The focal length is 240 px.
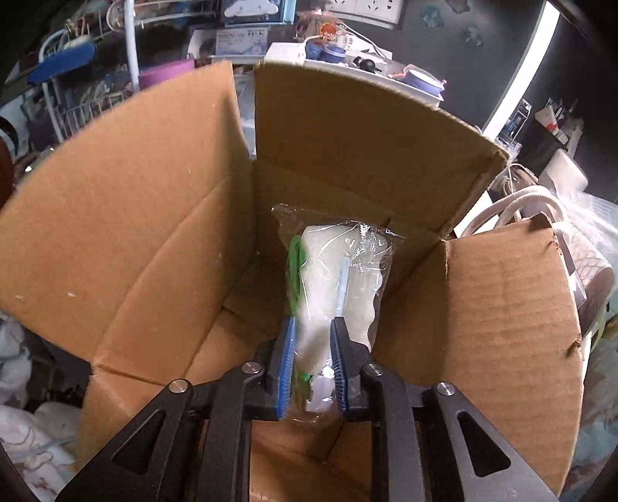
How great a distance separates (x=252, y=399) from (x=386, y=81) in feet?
1.059

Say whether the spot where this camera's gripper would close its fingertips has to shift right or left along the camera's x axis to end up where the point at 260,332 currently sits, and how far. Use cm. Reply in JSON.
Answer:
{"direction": "left", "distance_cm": 4.1}

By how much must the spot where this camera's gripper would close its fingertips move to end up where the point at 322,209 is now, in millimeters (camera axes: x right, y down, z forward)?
(8, -70, 18)

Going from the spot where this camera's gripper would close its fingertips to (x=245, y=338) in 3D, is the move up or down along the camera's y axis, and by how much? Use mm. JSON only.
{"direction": "down", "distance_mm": 26}

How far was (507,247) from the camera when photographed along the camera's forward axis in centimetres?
8.7

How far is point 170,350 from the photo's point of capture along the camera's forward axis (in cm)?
13.2

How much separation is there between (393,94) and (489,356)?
115 mm

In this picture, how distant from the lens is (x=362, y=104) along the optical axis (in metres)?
0.087

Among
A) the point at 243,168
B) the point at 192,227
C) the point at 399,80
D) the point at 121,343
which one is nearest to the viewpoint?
the point at 121,343

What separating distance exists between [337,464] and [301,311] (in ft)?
0.403

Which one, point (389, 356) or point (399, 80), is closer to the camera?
point (389, 356)

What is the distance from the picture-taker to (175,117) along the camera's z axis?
8.0 cm

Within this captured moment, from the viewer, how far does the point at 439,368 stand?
85 millimetres

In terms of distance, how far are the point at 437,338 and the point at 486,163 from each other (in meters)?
0.087

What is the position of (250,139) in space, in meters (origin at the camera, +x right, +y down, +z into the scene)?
(-0.072, -0.153, 0.260)

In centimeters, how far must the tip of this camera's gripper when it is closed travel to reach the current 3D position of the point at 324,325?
1.8

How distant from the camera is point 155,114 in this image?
0.224 ft

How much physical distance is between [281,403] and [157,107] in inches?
4.83

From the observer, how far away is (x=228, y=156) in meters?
0.129

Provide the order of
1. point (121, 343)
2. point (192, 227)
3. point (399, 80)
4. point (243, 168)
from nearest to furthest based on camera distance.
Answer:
point (121, 343) < point (192, 227) < point (243, 168) < point (399, 80)

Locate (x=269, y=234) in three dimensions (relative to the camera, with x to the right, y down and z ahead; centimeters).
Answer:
(-3.1, -2.3, 18.9)

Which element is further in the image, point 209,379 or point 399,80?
point 399,80

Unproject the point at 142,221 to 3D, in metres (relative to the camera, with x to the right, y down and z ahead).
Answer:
(-0.074, -0.019, 0.086)

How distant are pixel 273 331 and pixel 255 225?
0.089 metres

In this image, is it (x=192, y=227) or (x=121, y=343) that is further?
(x=192, y=227)

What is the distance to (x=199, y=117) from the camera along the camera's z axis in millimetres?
93

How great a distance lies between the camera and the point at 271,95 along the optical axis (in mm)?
96
